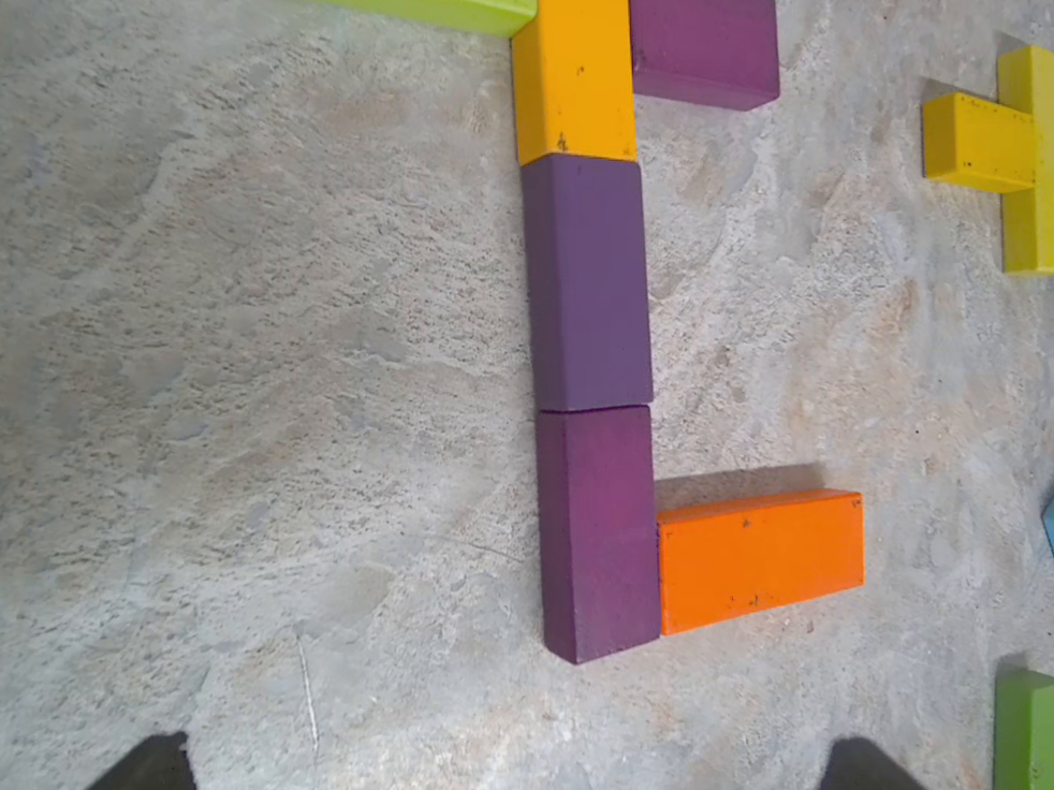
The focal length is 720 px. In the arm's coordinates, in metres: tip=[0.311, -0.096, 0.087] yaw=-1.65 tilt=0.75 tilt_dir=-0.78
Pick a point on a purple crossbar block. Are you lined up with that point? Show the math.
Purple crossbar block: at (587, 244)
Going straight down, the gripper lands at: (339, 624)
Gap right in the picture ≈ 0.056 m
Gap up in the picture ≈ 0.083 m
Picture right, in the arm's axes = (cos(yaw), sin(yaw)) = (cos(-1.65), sin(-1.65)) = (-0.079, -0.997)
Picture up, in the arm's axes = (-sin(yaw), cos(yaw)) = (0.997, -0.079)
Move = gap right × picture right + gap up × picture up = 0.056 × (-0.079, -0.997) + 0.083 × (0.997, -0.079) = (0.078, -0.062) m
New position = tip + move = (0.311, -0.096) + (0.078, -0.062) = (0.389, -0.158) m
Length of the move = √(0.078² + (-0.062)²) = 0.100 m
Lined up (within 0.02 m)? 0.100 ≥ 0.02, so no
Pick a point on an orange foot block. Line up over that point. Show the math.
Orange foot block: at (766, 552)
Going straight down, the gripper lands at: (339, 624)
Gap right in the picture ≈ 0.121 m
Gap up in the picture ≈ 0.006 m
Picture right, in the arm's axes = (cos(yaw), sin(yaw)) = (cos(-1.65), sin(-1.65)) = (-0.079, -0.997)
Picture up, in the arm's axes = (-sin(yaw), cos(yaw)) = (0.997, -0.079)
Move = gap right × picture right + gap up × picture up = 0.121 × (-0.079, -0.997) + 0.006 × (0.997, -0.079) = (-0.004, -0.121) m
New position = tip + move = (0.311, -0.096) + (-0.004, -0.121) = (0.307, -0.217) m
Length of the move = √((-0.004)² + (-0.121)²) = 0.121 m
Lined up already (within 0.02 m)? 0.121 ≥ 0.02, so no
